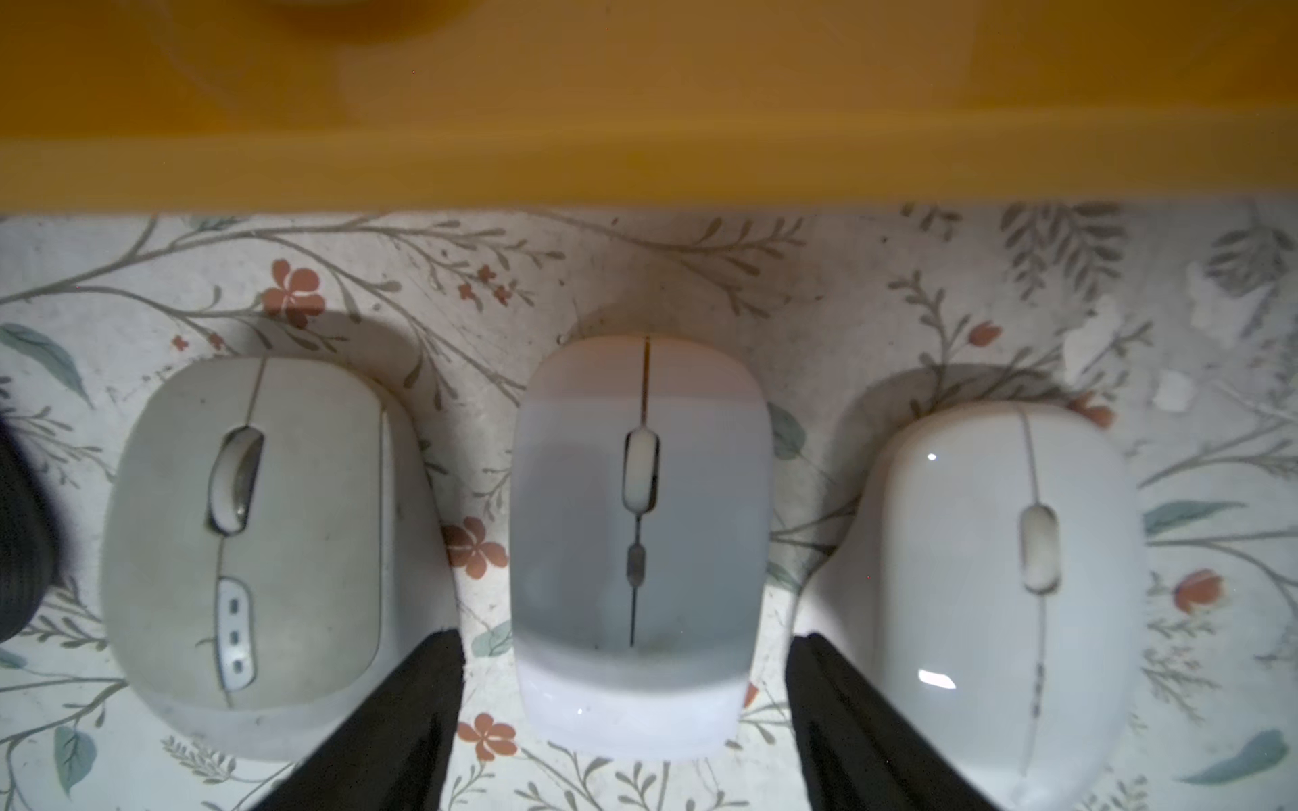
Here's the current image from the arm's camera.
Prompt: How broad is the glossy white mouse located at column 642, row 440? Tell me briefly.
Response: It measures about 2.1in.

Prompt: Could you tell me how long the glossy white mouse located at column 642, row 440 is in the real world? Tell me briefly.
Response: Estimated 3.6in.

Prompt: I'd like the distance from the camera to the glossy white mouse located at column 642, row 440. Tell me briefly.
Response: Its depth is about 3.6in.

